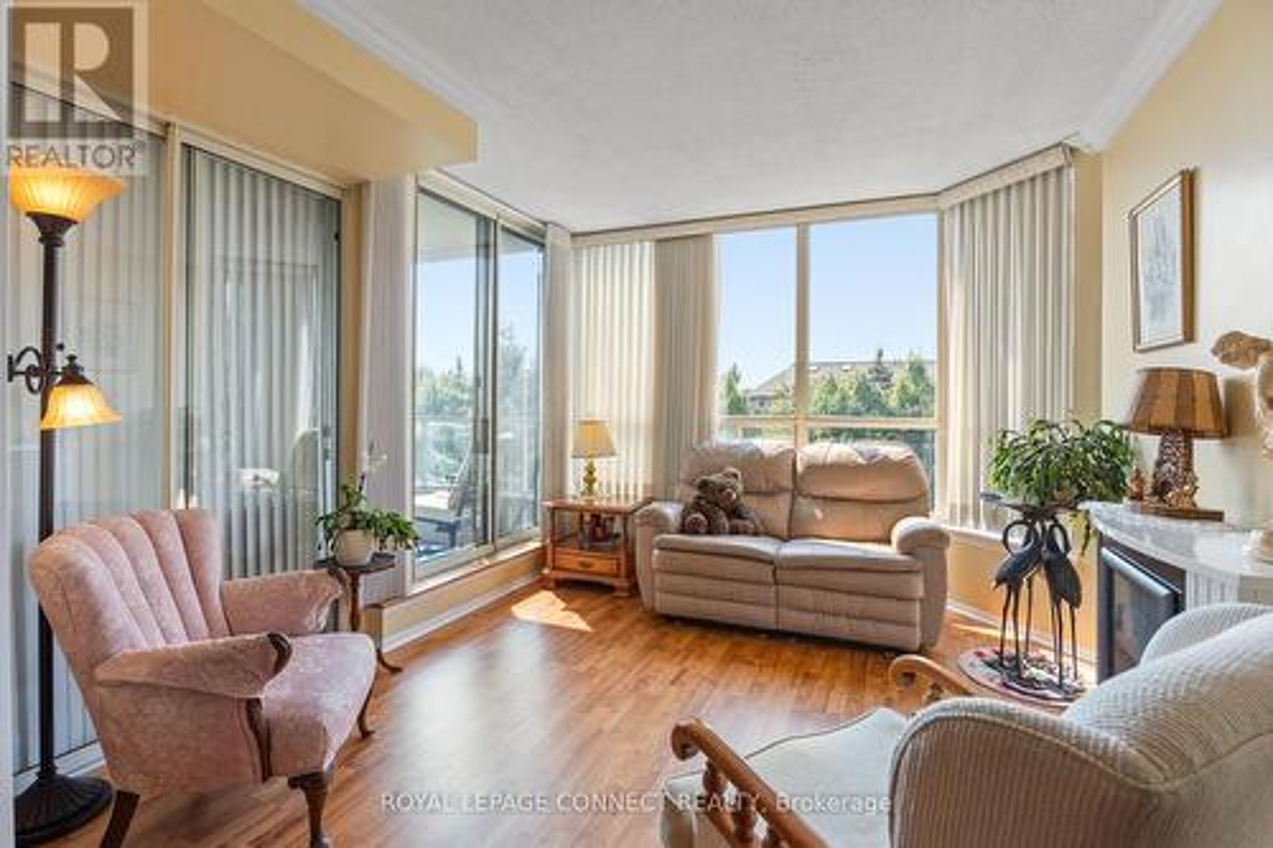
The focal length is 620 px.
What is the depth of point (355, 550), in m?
2.559
